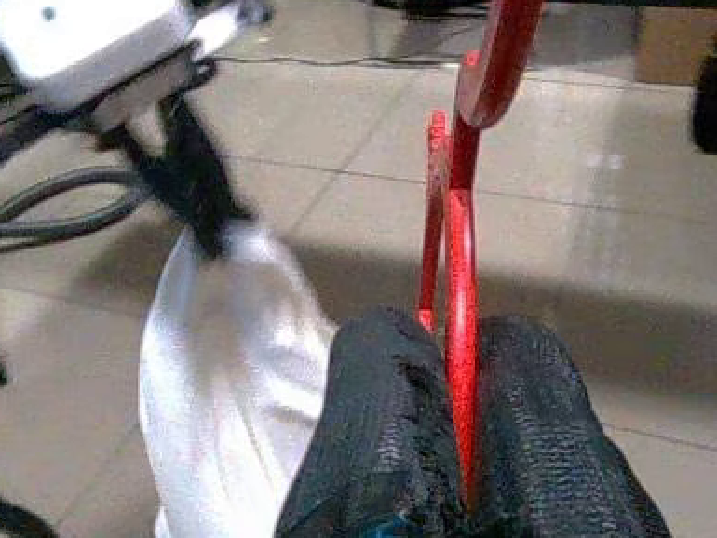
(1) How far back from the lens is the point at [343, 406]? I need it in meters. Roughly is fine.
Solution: I'd estimate 0.07 meters.
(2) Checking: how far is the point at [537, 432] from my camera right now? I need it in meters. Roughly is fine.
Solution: It's roughly 0.07 meters from the lens.
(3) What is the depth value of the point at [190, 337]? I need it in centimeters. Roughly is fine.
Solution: Maybe 36 centimeters.
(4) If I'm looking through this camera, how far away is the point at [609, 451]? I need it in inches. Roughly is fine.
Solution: Depth: 3 inches.
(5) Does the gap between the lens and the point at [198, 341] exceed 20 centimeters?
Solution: Yes
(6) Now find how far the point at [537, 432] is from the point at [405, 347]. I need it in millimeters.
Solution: They're about 17 millimeters apart.
